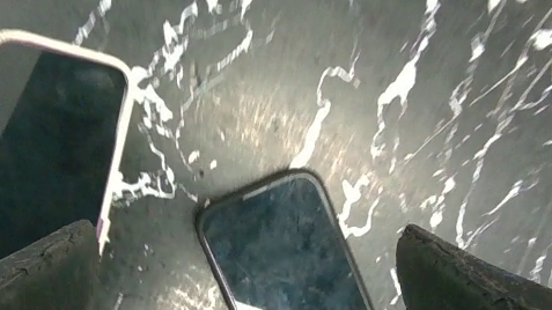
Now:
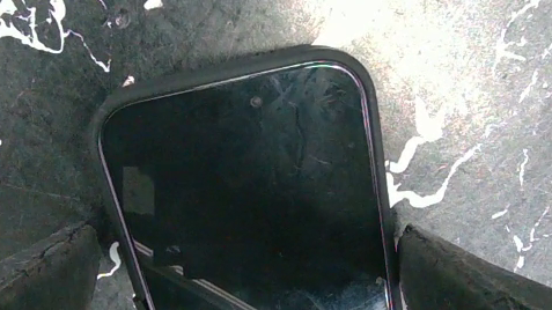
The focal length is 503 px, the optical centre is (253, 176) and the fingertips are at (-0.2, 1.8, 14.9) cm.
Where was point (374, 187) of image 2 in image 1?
[335, 228]
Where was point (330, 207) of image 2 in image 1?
[316, 241]
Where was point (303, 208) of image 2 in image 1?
[304, 244]
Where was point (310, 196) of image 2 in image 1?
[305, 239]
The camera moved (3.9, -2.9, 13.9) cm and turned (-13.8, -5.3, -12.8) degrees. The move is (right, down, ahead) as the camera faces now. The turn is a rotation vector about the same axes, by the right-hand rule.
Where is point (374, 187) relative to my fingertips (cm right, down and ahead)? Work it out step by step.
In image 1: (335, 228)
Lens distortion: small
Without the rotation = (335, 228) rotated by (13.8, 5.3, 12.8) degrees = (383, 130)
Disparity in y = 130 − 187 = -57 px
Pixels from centre = 130 − 176 = -46 px
Depth = (focal length × move down − pixels from centre × move ahead) ÷ disparity = (503 × (-2.9) − (-46) × 13.9) ÷ (-57) = (-1458.7 − (-639.4)) ÷ (-57) = -819.3 ÷ (-57) = 14.4 cm
Right of the camera = (x − centre x) × depth ÷ focal length = (374 − 253) × 14.4 ÷ 503 = 3.5 cm
Down from the camera = (y − centre y) × depth ÷ focal length = (187 − 176) × 14.4 ÷ 503 = 0.3 cm
From the fingertips = (right, down, depth) − fingertips = (3.5, 0.3, 14.4) − (-0.2, 1.8, 14.9) = (3.7, -1.5, -0.5) cm
Between the fingers? maybe
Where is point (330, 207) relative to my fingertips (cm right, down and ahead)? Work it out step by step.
In image 1: (316, 241)
Lens distortion: small
Without the rotation = (316, 241) rotated by (13.8, 5.3, 12.8) degrees = (361, 138)
Disparity in y = 138 − 207 = -69 px
Pixels from centre = 138 − 176 = -38 px
Depth = (focal length × move down − pixels from centre × move ahead) ÷ disparity = (503 × (-2.9) − (-38) × 13.9) ÷ (-69) = (-1458.7 − (-528.2)) ÷ (-69) = -930.5 ÷ (-69) = 13.5 cm
Right of the camera = (x − centre x) × depth ÷ focal length = (330 − 253) × 13.5 ÷ 503 = 2.1 cm
Down from the camera = (y − centre y) × depth ÷ focal length = (207 − 176) × 13.5 ÷ 503 = 0.8 cm
From the fingertips = (right, down, depth) − fingertips = (2.1, 0.8, 13.5) − (-0.2, 1.8, 14.9) = (2.3, -1.0, -1.4) cm
Between the fingers? maybe
